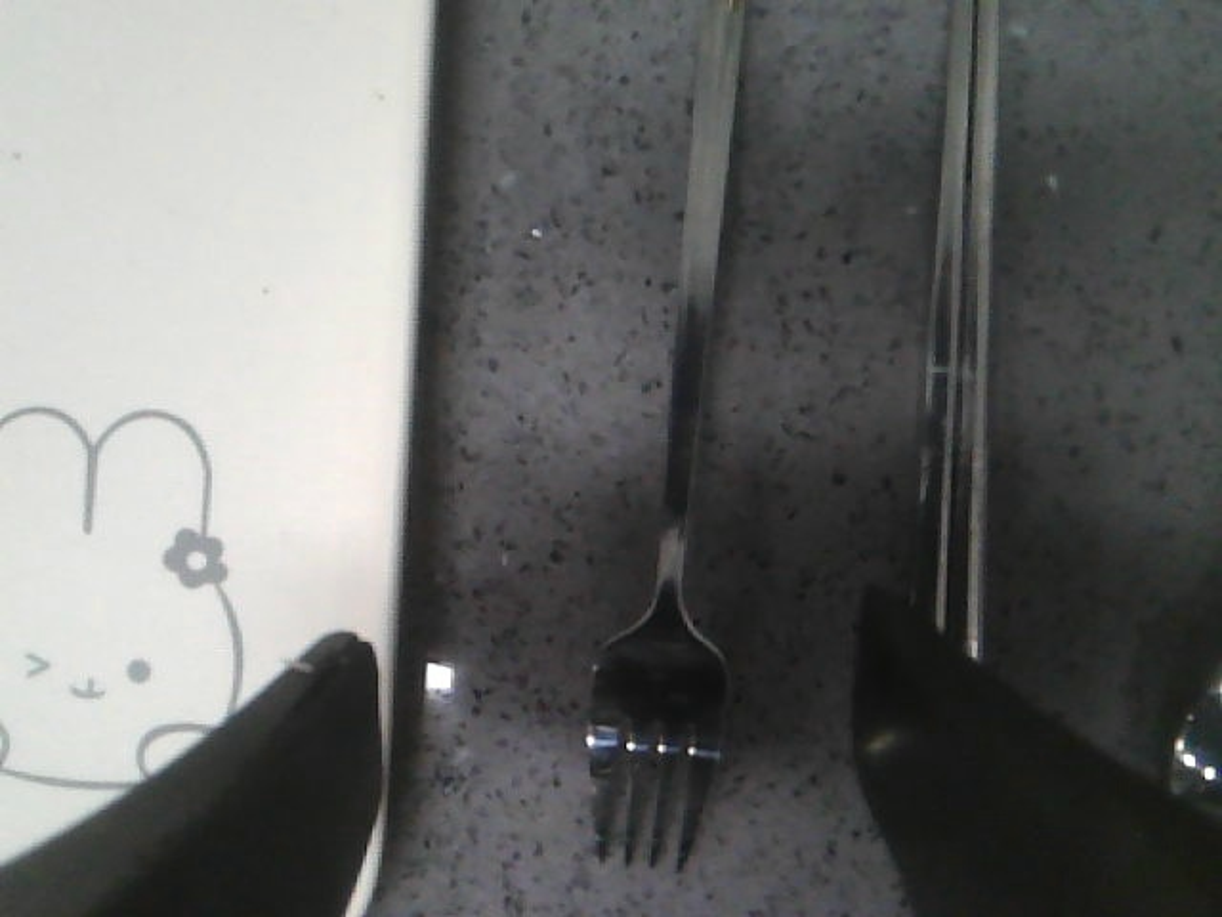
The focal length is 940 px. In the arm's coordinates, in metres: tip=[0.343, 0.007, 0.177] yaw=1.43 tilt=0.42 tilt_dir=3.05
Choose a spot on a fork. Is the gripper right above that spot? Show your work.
Fork: at (659, 692)
Spot straight below the gripper: (634, 628)
Error right in the picture ≈ 0.004 m
Error up in the picture ≈ -0.012 m
Picture right, in the arm's axes = (cos(yaw), sin(yaw)) = (cos(1.43), sin(1.43)) = (0.140, 0.990)
Picture up, in the arm's axes = (-sin(yaw), cos(yaw)) = (-0.990, 0.140)
Move = error right * picture right + error up * picture up = 0.004 * (0.140, 0.990) + (-0.012) * (-0.990, 0.140) = (0.012, 0.002) m
Goal = tip + move = (0.343, 0.007) + (0.012, 0.002) = (0.355, 0.009) m
Length of the move = sqrt(0.012^2 + 0.002^2) = 0.012 m
Lined up (within 0.02 m)? 0.012 < 0.02, so yes
